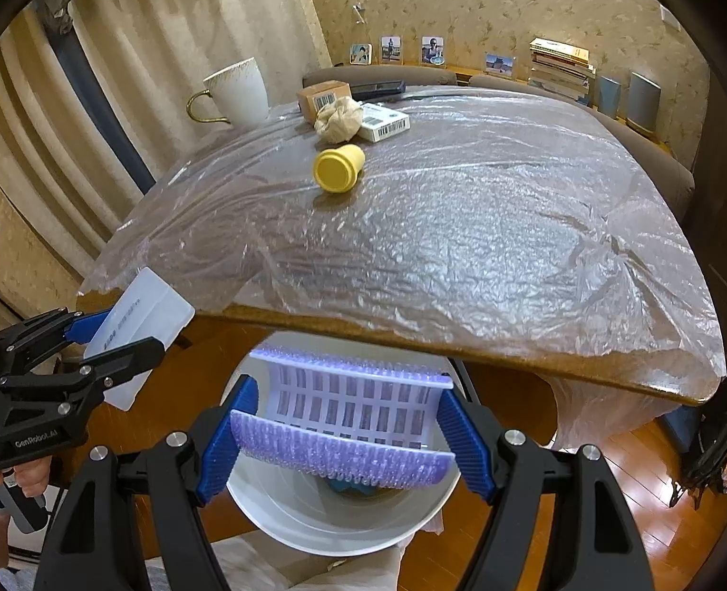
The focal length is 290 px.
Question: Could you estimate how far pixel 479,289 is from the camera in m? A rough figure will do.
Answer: 0.15 meters.

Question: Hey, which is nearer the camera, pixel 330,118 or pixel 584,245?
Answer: Pixel 584,245, I think.

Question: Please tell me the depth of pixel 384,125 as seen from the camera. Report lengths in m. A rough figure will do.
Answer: The camera is 0.26 meters from pixel 384,125.

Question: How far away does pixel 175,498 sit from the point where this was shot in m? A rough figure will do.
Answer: Estimated at 0.04 meters.

